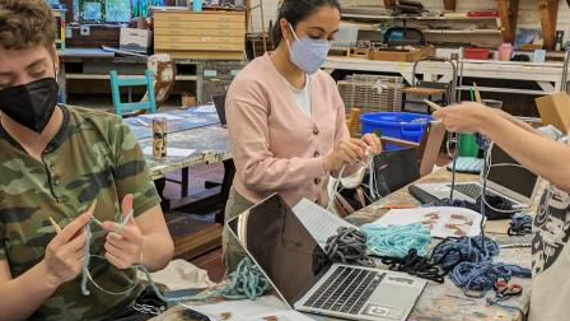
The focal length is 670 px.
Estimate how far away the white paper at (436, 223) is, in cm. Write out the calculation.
Endpoints: (372, 222), (483, 222)
Real span ≈ 36.6 cm
Span in the image = 483 − 372 = 111 px
Distance = focal length × real span / span in the image = 670 × 36.6 / 111 = 220.9 cm
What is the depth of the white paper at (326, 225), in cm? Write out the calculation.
Endpoints: (305, 198), (334, 235)
Real span ≈ 13.9 cm
Span in the image = √((334 − 305)² + (235 − 198)²) = 47 px
Distance = focal length × real span / span in the image = 670 × 13.9 / 47 = 198.1 cm
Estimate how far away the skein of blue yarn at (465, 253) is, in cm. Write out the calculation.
Endpoints: (432, 259), (496, 242)
Real span ≈ 18.5 cm
Span in the image = √((496 − 432)² + (259 − 242)²) = 66 px
Distance = focal length × real span / span in the image = 670 × 18.5 / 66 = 187.8 cm
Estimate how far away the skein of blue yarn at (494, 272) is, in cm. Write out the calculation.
Endpoints: (449, 277), (531, 276)
Real span ≈ 21.1 cm
Span in the image = √((531 − 449)² + (277 − 276)²) = 82 px
Distance = focal length × real span / span in the image = 670 × 21.1 / 82 = 172.4 cm
